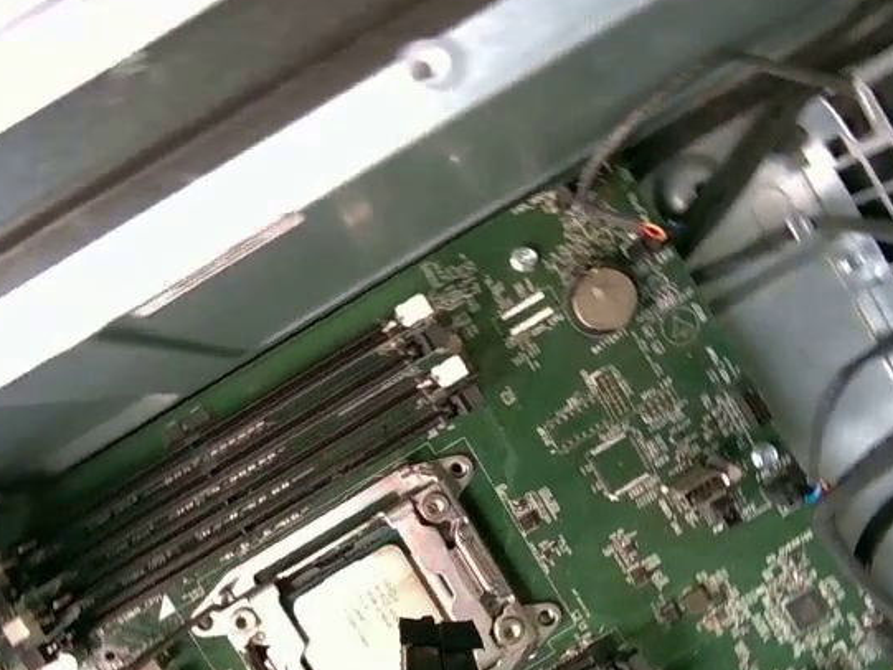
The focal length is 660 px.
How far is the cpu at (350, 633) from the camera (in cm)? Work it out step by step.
Actual size ≈ 4.3 cm
Edge pixels: (307, 661), (425, 587)
Size in pixels = √((425 - 307)² + (661 - 587)²) = 139 px
Depth = focal length · actual size / size in pixels = 660 · 4.3 / 139 = 20.4 cm
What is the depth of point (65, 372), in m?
0.108
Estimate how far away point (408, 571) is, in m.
0.201
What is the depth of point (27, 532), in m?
0.204
